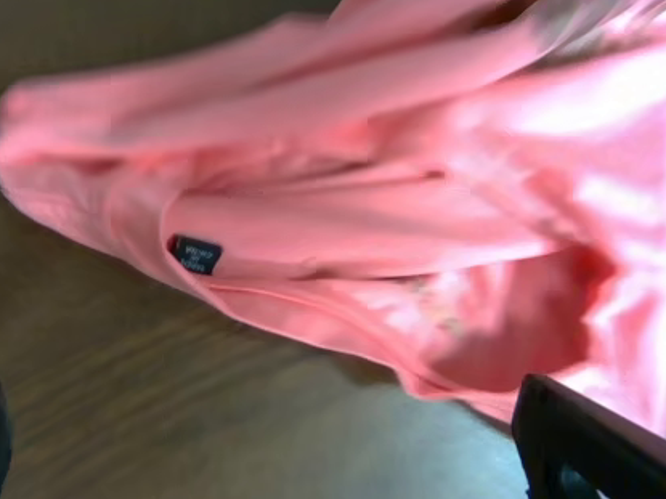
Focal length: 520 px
How far left/right must the TCP travel to sit in line with the pink cloth at (466, 161)? Tell me briefly.
Maybe 86 mm right.

Determine the axial distance between the fingertips and the pink cloth at (466, 161). Tell me briefly.
Still 139 mm.

